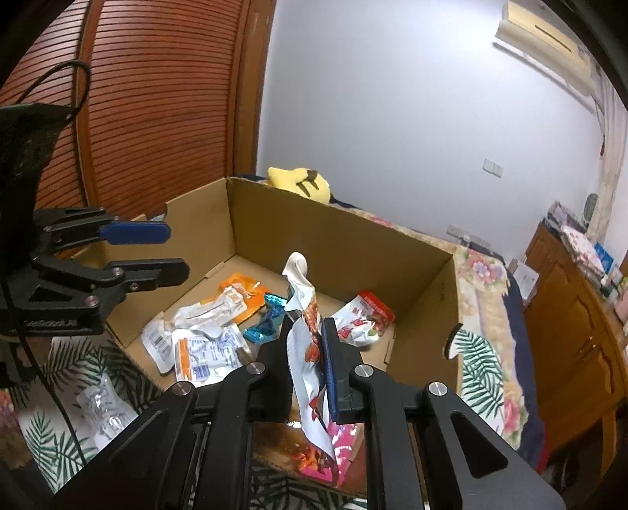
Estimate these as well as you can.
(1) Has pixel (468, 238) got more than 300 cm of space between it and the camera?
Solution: no
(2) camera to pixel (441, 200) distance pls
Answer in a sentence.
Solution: The depth of pixel (441, 200) is 162.8 cm.
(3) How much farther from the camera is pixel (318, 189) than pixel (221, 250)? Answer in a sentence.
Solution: Pixel (318, 189) is farther from the camera than pixel (221, 250) by 67.8 cm.
